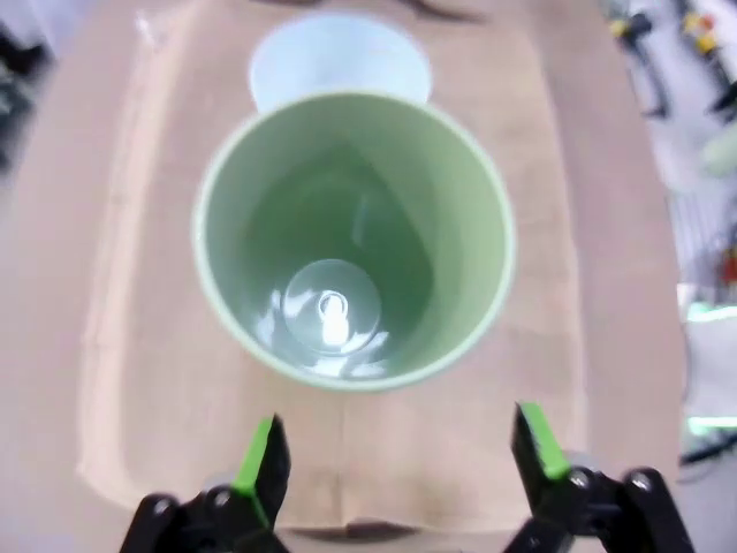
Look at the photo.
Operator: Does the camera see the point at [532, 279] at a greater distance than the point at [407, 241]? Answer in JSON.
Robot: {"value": true}
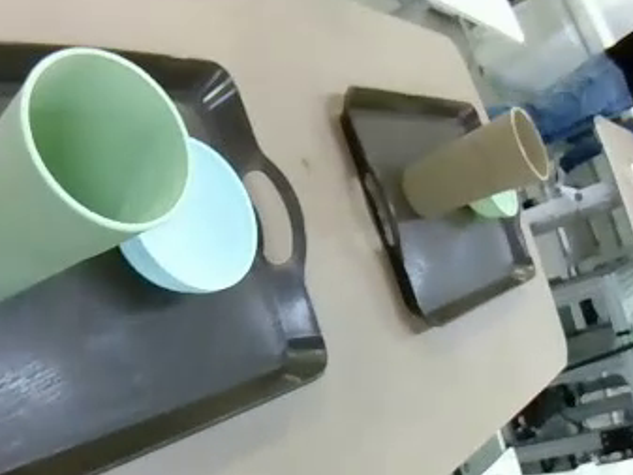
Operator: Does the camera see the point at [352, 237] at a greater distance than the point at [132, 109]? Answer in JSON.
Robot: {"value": true}
